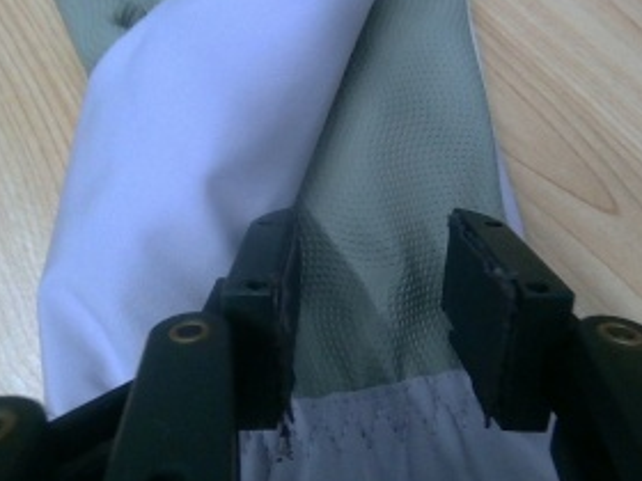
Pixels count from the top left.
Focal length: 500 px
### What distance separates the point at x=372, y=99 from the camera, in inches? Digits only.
4.7

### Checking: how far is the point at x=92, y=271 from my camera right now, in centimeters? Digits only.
9.1

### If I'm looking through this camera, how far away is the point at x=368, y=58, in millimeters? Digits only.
125

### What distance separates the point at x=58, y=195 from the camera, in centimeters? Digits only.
13.2

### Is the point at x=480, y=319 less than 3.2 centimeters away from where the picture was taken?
nope

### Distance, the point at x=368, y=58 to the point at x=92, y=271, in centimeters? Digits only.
8.2

